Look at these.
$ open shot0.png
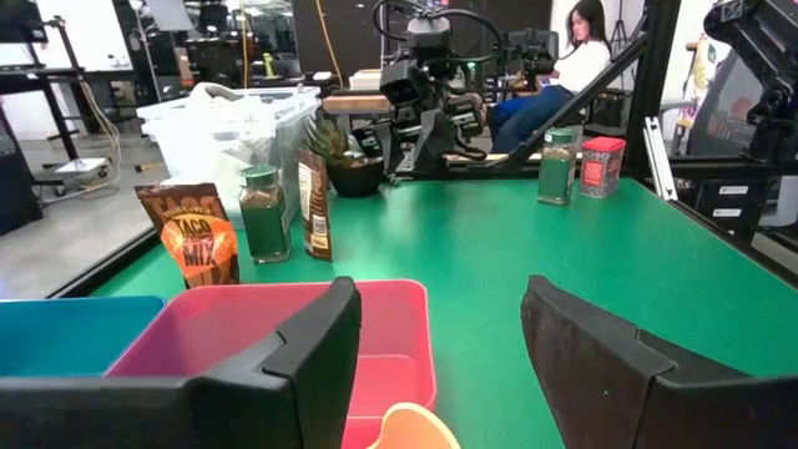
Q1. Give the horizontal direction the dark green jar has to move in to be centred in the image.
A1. right

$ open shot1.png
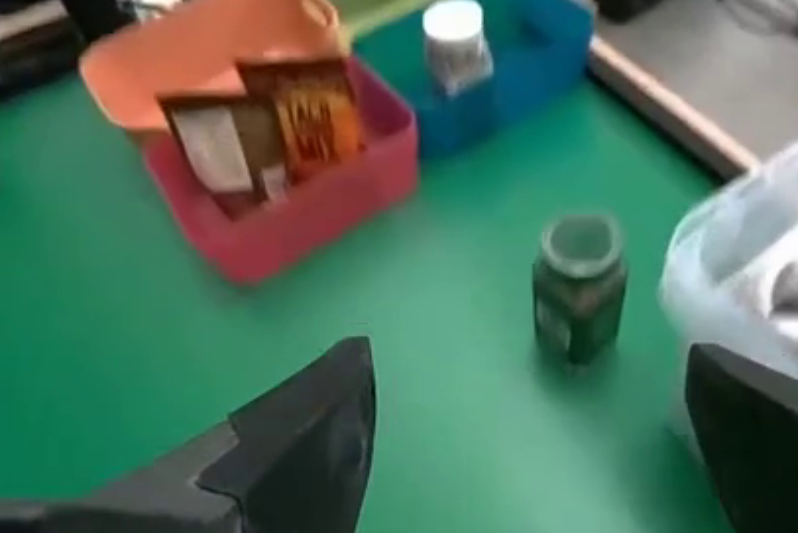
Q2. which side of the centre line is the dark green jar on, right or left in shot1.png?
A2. right

